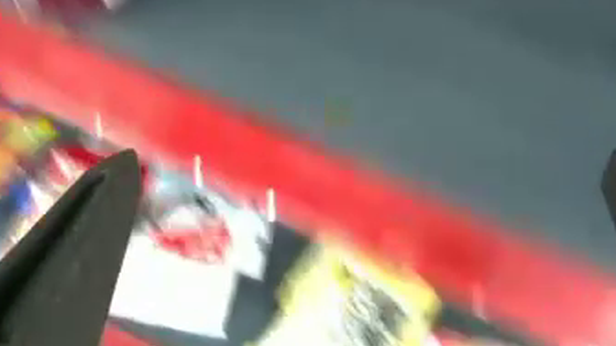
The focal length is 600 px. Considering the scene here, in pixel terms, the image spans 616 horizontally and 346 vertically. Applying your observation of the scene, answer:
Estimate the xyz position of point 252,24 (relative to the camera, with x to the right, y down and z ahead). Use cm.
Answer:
(-2.9, -7.7, 31.6)

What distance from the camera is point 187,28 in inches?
12.11

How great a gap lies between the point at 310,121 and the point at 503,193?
95mm

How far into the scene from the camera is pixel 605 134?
309 mm

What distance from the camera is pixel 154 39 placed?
0.299 metres

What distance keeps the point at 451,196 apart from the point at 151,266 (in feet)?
1.504

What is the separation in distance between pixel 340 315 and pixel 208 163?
0.403 meters

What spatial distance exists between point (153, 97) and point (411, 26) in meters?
0.147

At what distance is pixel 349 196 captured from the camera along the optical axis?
0.275 meters

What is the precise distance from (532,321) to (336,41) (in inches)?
6.72

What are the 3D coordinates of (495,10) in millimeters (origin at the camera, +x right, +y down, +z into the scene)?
(112, -97, 360)

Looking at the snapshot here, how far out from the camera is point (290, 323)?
25.42 inches

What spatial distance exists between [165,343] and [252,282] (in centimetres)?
11.1

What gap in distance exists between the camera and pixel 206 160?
0.968 feet

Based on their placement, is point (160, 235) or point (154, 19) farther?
point (160, 235)

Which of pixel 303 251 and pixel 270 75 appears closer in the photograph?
pixel 270 75

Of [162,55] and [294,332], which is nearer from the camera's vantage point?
[162,55]

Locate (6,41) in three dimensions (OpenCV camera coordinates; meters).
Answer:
(-0.150, -0.066, 0.305)

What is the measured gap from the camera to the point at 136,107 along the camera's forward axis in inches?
11.62

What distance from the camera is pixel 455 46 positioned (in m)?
0.334

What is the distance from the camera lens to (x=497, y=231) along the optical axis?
26.5 centimetres
